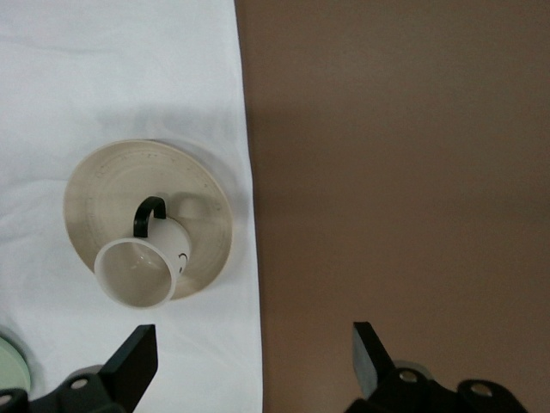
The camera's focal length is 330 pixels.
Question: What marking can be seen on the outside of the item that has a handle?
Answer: Small, dark curved lines

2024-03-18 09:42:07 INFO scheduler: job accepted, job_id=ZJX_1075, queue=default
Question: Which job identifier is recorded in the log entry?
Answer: ZJX_1075

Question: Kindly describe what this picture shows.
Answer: A white mug with a black handle lies on its side on a beige plate, which rests on a white cloth beside a plain brown surface.

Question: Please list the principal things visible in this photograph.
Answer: Mug, plate, white cloth, brown surface, pale green round object, black gripper parts

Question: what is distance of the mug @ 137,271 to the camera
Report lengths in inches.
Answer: 18.4

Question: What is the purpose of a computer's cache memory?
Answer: Cache memory stores frequently used data so that the processor can access it more quickly.

